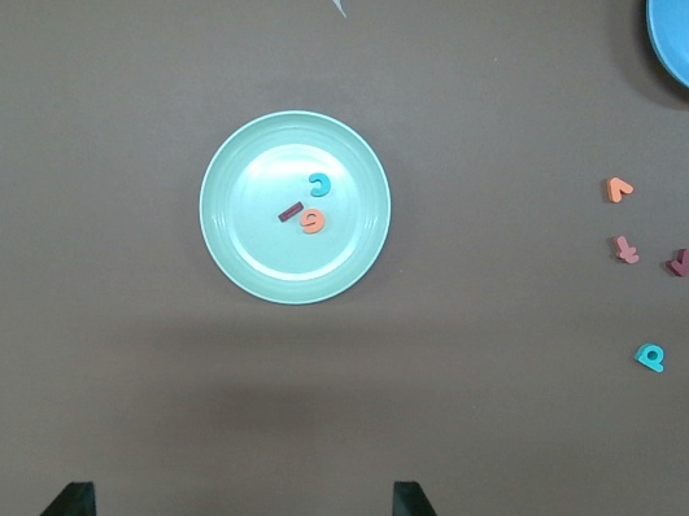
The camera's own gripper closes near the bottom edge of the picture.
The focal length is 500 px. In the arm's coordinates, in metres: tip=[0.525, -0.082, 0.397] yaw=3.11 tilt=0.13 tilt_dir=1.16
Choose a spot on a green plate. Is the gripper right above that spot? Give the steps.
Green plate: pixel (257, 174)
Going straight down, the gripper lands at: (285, 286)
Error right in the picture ≈ -0.029 m
Error up in the picture ≈ 0.119 m
Picture right, in the arm's axes = (cos(yaw), sin(yaw)) = (cos(3.11), sin(3.11)) = (-1.000, 0.032)
Picture up, in the arm's axes = (-sin(yaw), cos(yaw)) = (-0.032, -1.000)
Move = error right * picture right + error up * picture up = -0.029 * (-1.000, 0.032) + 0.119 * (-0.032, -1.000) = (0.025, -0.120) m
Goal = tip + move = (0.525, -0.082) + (0.025, -0.120) = (0.550, -0.202) m
Length of the move = sqrt(0.025^2 + (-0.120)^2) = 0.123 m
Lined up (within 0.02 m)? 0.123 >= 0.02, so no
